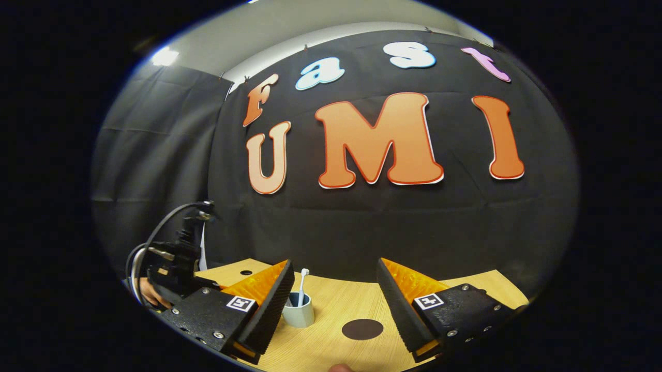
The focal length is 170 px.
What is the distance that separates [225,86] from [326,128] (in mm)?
1073

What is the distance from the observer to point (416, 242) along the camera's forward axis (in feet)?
1.249

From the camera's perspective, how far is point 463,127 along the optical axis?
0.294 m

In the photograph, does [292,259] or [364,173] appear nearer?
[364,173]

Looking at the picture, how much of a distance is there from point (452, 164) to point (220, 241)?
3.388 feet

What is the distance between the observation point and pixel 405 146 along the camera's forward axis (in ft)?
1.236

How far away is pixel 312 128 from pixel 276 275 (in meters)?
0.505

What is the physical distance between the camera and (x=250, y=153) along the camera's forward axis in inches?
26.91

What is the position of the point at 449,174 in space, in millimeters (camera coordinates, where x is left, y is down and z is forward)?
(-283, -43, 330)

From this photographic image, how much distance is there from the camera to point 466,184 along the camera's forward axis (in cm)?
30.9

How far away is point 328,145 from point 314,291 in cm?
51.9

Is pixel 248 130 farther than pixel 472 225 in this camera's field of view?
Yes

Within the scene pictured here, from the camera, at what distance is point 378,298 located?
1.195ft

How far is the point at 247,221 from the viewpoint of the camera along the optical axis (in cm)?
68.5

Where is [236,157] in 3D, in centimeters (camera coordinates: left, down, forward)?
(49.7, -19.4, 73.6)

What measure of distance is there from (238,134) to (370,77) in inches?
28.24

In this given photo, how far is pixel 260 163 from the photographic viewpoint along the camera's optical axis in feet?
2.101

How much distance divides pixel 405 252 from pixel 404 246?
0.025 m

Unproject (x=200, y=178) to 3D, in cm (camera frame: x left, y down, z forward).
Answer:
(71.4, -7.4, 67.9)

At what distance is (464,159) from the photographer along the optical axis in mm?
305

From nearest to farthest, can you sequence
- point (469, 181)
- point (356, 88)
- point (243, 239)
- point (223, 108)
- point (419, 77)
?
point (469, 181), point (419, 77), point (356, 88), point (243, 239), point (223, 108)

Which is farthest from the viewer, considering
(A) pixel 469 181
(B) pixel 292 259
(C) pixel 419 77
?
(B) pixel 292 259

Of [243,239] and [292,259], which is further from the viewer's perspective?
[243,239]
